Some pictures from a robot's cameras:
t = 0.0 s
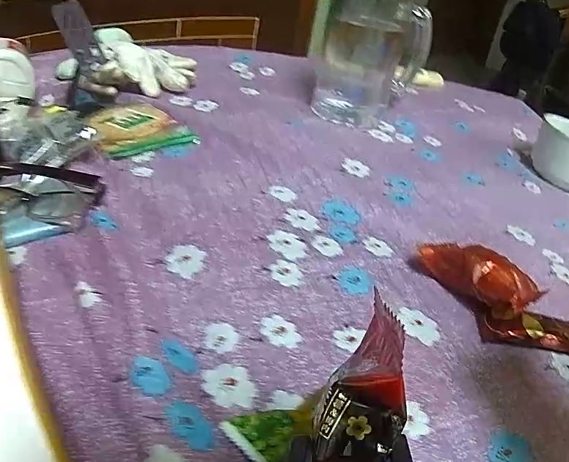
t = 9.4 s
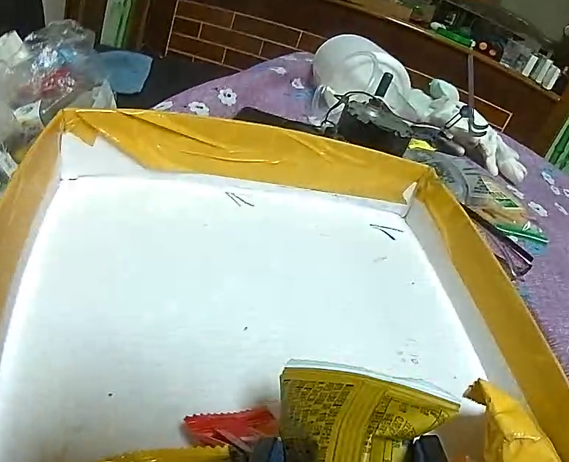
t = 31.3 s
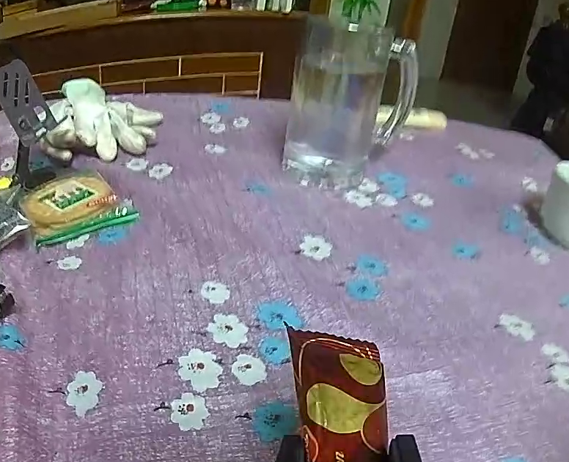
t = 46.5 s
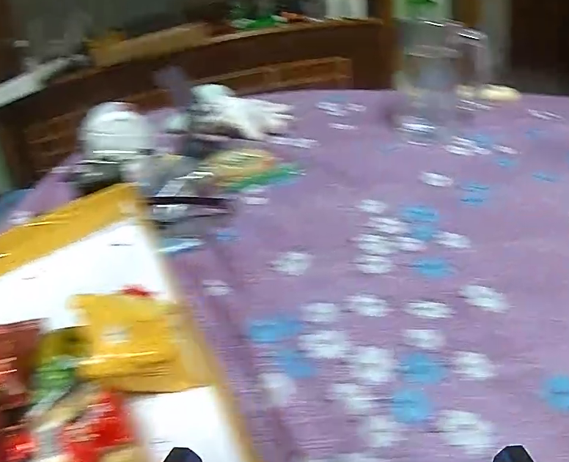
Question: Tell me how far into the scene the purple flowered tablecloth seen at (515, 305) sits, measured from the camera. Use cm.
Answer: 26.2 centimeters

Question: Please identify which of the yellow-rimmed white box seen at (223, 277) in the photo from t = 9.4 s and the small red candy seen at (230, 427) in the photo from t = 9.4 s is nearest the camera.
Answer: the small red candy

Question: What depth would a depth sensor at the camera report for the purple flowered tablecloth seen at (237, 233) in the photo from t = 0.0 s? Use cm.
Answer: 28.3 centimeters

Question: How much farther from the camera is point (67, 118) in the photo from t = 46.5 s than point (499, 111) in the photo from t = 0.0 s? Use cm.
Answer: 62.9 centimeters

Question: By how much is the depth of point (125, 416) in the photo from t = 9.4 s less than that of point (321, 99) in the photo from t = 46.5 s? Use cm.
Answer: 51.4 centimeters

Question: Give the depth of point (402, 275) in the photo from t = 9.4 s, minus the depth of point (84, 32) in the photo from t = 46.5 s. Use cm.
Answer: -106.1 centimeters

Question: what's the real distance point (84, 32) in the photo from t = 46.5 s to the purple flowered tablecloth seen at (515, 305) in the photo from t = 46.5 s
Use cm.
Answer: 152.4 centimeters

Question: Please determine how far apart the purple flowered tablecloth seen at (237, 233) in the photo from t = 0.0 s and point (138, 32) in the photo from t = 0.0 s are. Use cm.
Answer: 97.7 centimeters

